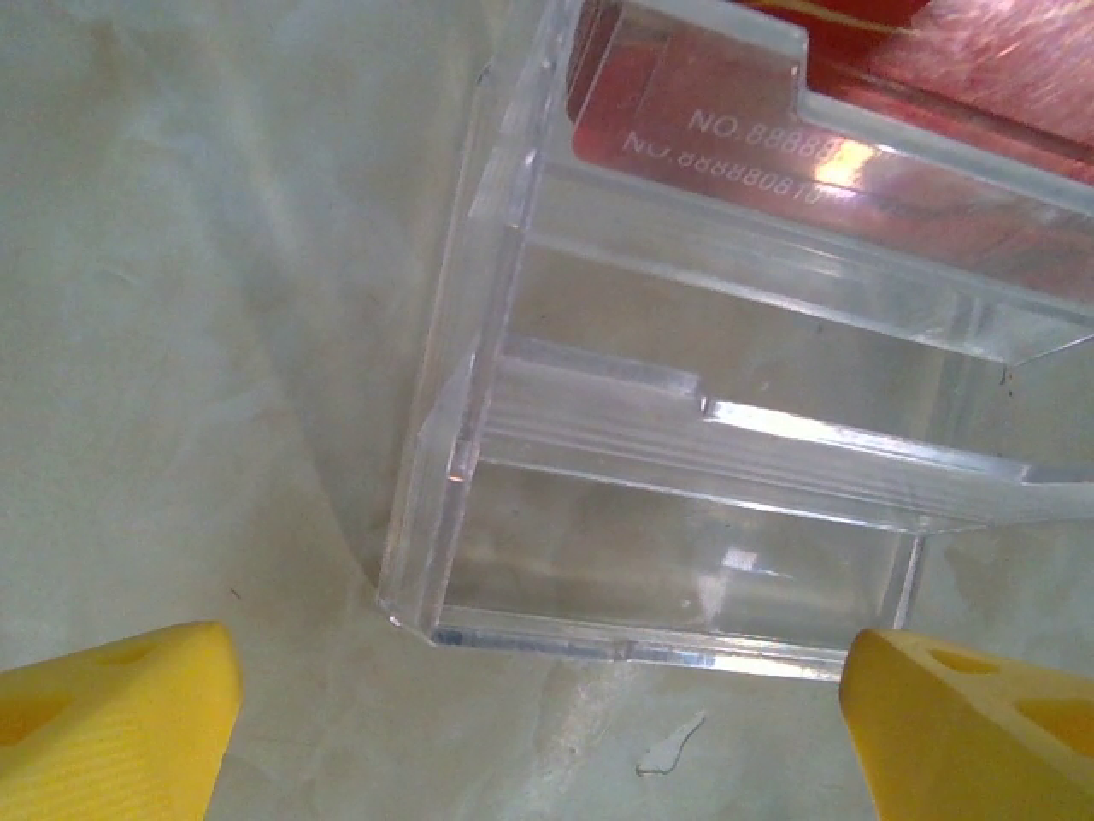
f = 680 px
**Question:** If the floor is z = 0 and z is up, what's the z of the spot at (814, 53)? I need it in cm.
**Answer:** 5.3 cm

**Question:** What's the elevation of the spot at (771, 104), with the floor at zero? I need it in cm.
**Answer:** 4.8 cm

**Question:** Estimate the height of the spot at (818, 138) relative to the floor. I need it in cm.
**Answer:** 4.6 cm

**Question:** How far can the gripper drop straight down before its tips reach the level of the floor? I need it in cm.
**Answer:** 2.9 cm

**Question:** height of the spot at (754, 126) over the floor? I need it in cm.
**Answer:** 4.4 cm

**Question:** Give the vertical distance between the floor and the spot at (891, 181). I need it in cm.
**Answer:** 4.4 cm

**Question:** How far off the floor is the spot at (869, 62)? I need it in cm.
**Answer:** 5.4 cm

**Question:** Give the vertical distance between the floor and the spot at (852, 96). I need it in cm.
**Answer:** 5.1 cm

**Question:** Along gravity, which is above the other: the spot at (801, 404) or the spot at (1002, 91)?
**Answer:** the spot at (1002, 91)

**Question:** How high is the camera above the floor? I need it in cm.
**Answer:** 11.6 cm

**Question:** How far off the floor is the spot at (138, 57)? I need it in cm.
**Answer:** 0.0 cm

